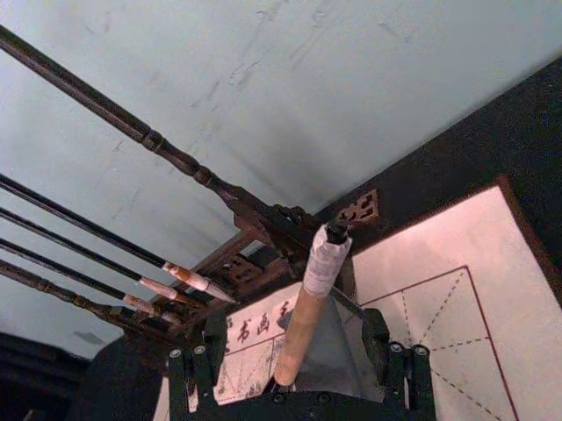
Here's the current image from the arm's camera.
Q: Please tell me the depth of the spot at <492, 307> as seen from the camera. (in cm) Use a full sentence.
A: The z-distance from the camera to the spot at <492, 307> is 21 cm.
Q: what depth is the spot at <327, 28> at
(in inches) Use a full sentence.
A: The distance from the camera to the spot at <327, 28> is 11 in.
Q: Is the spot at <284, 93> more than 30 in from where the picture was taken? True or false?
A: false
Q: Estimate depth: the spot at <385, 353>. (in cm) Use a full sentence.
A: From the lens, the spot at <385, 353> is about 14 cm away.
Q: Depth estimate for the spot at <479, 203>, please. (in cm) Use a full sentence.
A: Relative to the camera, the spot at <479, 203> sits at a depth of 25 cm.
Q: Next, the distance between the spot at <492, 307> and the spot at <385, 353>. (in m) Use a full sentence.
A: The segment joining the spot at <492, 307> and the spot at <385, 353> has a length of 0.11 m.
